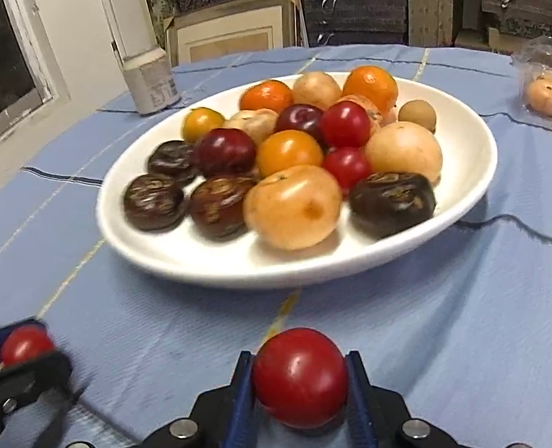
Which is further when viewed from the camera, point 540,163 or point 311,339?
point 540,163

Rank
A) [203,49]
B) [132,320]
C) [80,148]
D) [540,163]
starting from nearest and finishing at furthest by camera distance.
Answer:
[132,320] < [540,163] < [80,148] < [203,49]

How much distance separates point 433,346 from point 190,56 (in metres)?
1.57

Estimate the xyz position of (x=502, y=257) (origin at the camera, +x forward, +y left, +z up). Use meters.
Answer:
(0.153, -0.114, -0.013)

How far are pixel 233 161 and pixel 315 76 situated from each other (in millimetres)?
109

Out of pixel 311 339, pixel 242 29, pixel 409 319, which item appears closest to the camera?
pixel 311 339

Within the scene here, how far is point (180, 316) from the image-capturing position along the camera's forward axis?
17.0cm

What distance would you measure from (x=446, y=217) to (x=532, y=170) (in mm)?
141

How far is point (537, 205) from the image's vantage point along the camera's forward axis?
176 millimetres

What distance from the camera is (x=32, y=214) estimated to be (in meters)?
0.32

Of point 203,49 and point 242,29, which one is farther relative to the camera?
point 203,49

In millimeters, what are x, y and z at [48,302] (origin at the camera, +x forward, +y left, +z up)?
(204, 159, -48)

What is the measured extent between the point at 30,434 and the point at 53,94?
1490 millimetres

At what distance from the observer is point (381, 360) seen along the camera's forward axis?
13.0 cm

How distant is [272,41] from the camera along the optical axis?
3.983ft

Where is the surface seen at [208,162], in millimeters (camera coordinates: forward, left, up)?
(214, 42, 39)

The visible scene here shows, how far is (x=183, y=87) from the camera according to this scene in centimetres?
51.9

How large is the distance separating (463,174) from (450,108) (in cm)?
7.5

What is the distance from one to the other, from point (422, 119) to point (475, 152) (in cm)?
5.7

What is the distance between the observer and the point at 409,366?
0.408ft

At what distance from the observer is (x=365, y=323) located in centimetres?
14.5

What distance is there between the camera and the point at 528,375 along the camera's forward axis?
106mm

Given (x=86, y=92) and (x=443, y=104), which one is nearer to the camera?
(x=443, y=104)
